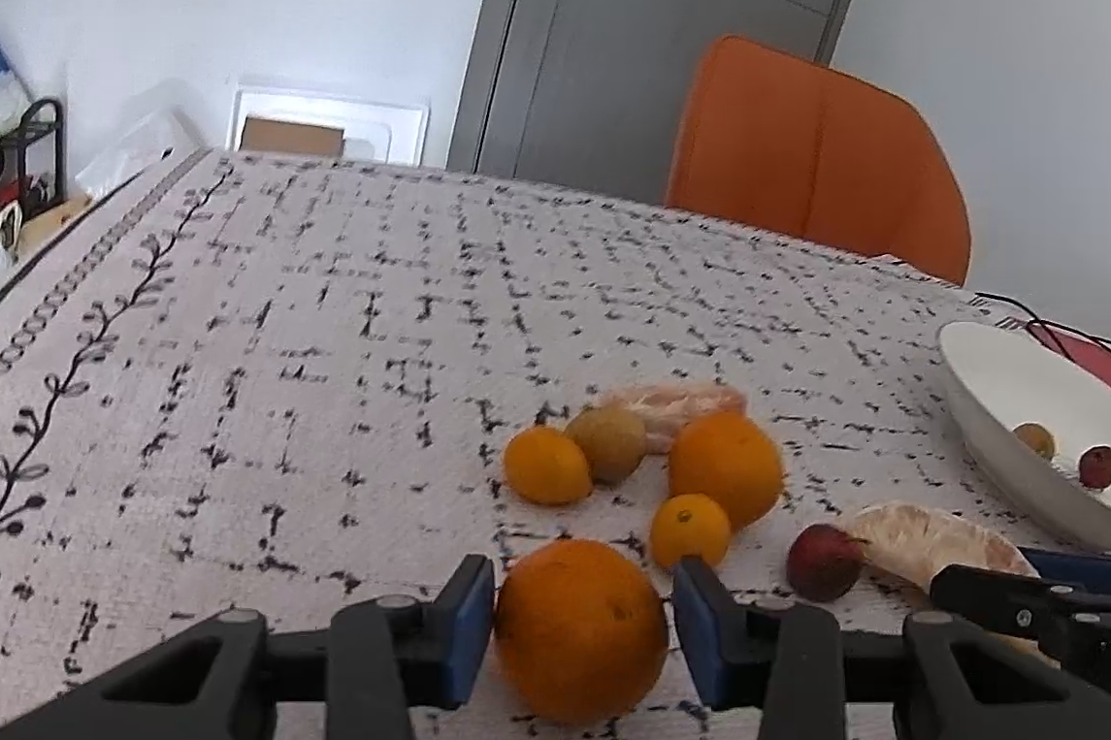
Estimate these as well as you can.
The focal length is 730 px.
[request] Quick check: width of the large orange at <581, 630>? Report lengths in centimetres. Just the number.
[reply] 3
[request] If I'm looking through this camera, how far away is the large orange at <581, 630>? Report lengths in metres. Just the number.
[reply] 0.13
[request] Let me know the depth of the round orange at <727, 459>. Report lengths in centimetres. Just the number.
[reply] 22
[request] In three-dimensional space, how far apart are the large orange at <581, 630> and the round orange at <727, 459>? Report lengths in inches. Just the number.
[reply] 4
